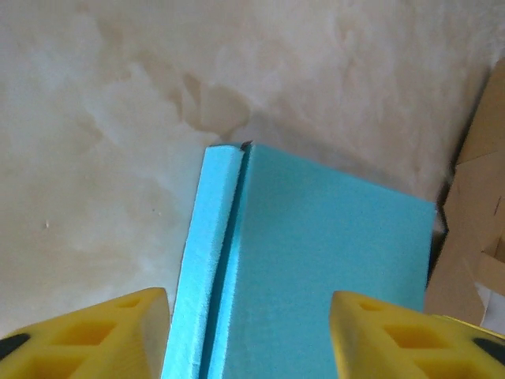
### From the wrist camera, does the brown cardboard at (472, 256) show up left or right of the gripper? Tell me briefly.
From what I can see, right.

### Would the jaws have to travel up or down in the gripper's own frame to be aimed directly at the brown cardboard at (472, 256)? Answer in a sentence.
It's down in the gripper's frame.

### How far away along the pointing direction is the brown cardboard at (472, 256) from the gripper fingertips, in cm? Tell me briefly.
Estimated 26.4cm.

